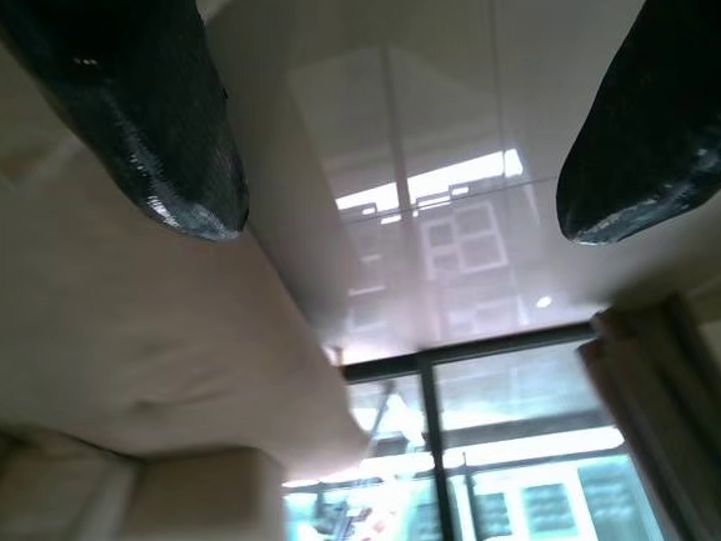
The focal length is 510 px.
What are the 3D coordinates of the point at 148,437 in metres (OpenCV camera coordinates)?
(-0.439, 0.346, 1.046)

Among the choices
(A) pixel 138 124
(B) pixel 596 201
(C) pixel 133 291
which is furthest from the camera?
(C) pixel 133 291

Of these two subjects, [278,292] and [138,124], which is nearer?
[138,124]

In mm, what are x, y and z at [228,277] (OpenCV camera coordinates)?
(-209, 12, 798)

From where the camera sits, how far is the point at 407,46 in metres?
0.82

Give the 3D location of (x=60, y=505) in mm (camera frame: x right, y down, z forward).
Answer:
(-571, 447, 965)

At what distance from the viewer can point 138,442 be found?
1058mm

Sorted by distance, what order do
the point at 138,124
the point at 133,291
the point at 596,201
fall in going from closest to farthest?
1. the point at 138,124
2. the point at 596,201
3. the point at 133,291

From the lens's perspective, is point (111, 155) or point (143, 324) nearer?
point (111, 155)

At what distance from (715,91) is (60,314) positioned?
90.5 centimetres

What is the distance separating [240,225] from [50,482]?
3.744ft

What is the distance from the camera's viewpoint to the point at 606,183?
8.5cm

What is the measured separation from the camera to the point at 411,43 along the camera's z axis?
32.32 inches

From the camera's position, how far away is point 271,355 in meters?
0.90

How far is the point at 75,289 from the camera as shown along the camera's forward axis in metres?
0.79

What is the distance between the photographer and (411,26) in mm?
810

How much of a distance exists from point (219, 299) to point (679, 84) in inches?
30.94

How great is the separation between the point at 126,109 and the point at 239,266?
767 mm

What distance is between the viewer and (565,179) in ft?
0.33

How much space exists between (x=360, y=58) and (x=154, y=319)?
0.54 meters

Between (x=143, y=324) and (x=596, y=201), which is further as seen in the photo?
(x=143, y=324)

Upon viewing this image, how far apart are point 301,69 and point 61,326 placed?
0.57m

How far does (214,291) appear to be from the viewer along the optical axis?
79.6cm
